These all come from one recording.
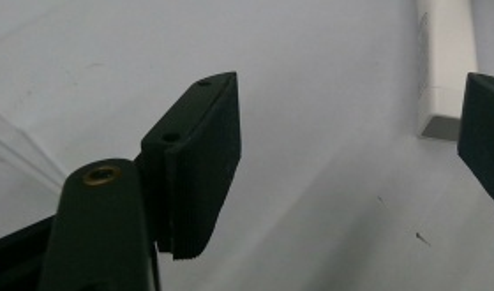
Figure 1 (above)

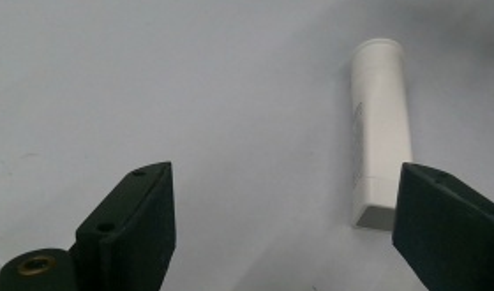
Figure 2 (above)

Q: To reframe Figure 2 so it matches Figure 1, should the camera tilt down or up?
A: Down
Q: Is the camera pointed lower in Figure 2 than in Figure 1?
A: No
